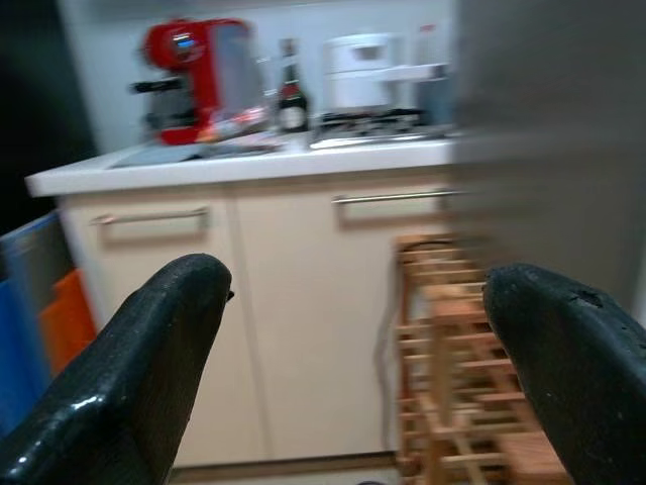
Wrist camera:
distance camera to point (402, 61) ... 1.057 m
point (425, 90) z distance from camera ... 1.004 m
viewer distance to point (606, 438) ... 0.065 m
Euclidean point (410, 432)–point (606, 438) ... 0.880 m
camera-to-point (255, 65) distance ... 1.004 m
